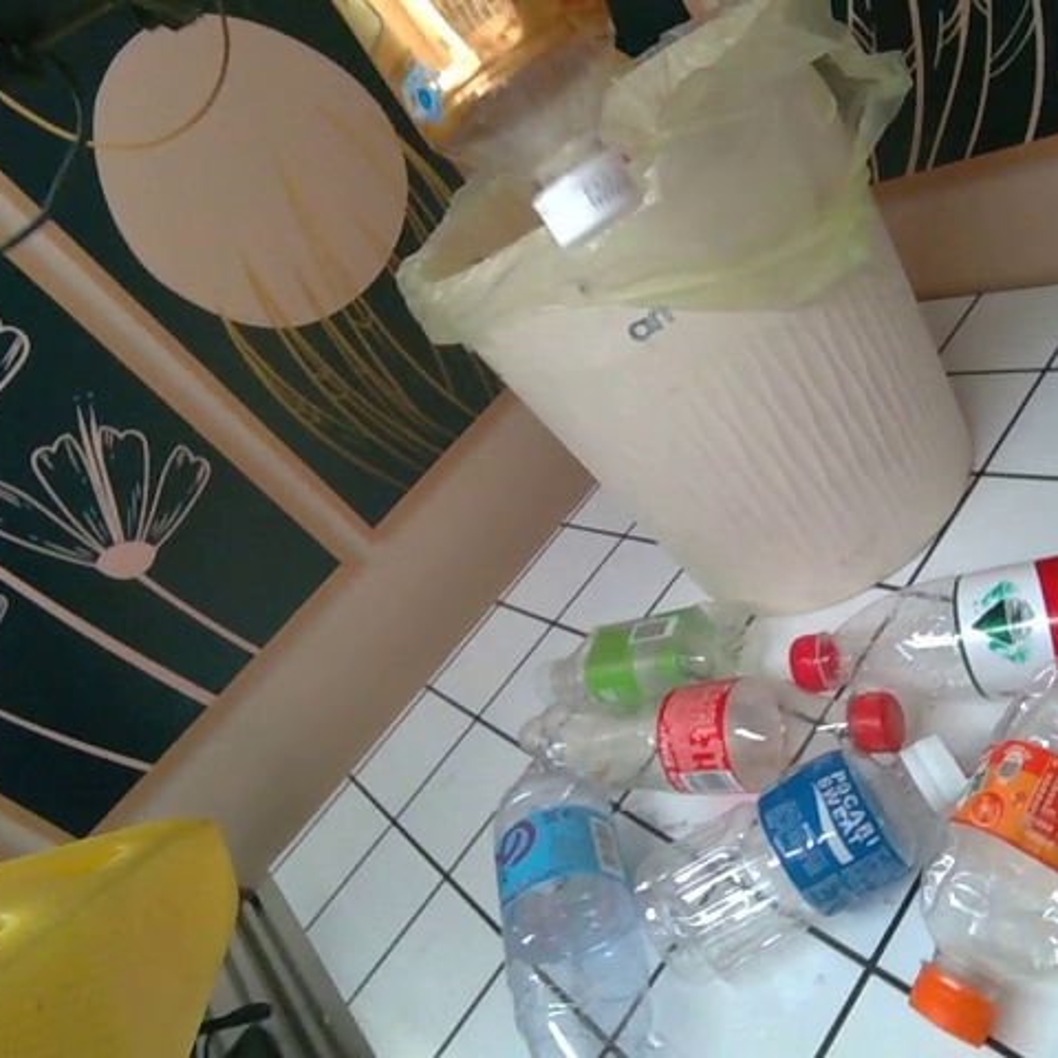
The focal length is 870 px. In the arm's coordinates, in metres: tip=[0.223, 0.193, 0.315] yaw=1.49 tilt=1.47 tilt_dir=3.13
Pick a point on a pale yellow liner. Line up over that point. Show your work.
Pale yellow liner: pixel (761, 131)
Where the gripper would land: below the image
Gap right in the image ~ 0.053 m
Gap up in the image ~ 0.355 m
Image right, in the arm's axes = (cos(yaw), sin(yaw)) = (cos(1.49), sin(1.49)) = (0.081, 0.997)
Image up, in the arm's axes = (-sin(yaw), cos(yaw)) = (-0.997, 0.081)
Move = gap right * image right + gap up * image up = 0.053 * (0.081, 0.997) + 0.355 * (-0.997, 0.081) = (-0.350, 0.082) m
Target = tip + move = (0.223, 0.193) + (-0.350, 0.082) = (-0.127, 0.275) m
Length of the move = sqrt((-0.350)**2 + 0.082**2) = 0.359 m
Lined up before the move (within 0.02 m)? 0.359 >= 0.02, so no
